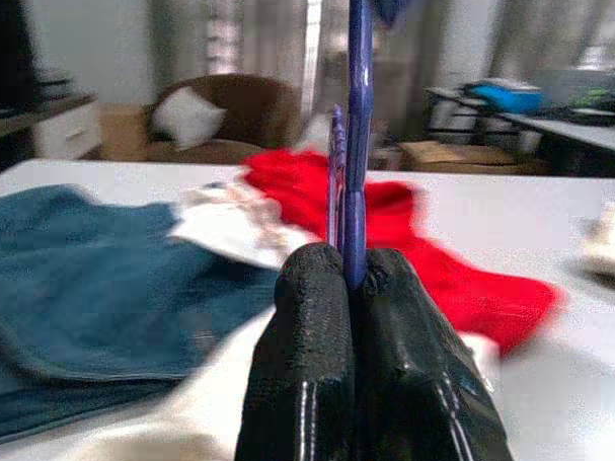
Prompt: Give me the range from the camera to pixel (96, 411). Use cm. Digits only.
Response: 24.6

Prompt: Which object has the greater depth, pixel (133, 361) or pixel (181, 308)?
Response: pixel (181, 308)

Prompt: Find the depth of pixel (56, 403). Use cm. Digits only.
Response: 24.2

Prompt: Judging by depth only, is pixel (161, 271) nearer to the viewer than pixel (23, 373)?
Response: no

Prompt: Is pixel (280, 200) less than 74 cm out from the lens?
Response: yes

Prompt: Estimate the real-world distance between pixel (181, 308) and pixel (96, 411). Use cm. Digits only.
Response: 9.5

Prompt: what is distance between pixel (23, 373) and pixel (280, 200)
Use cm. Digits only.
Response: 24.7

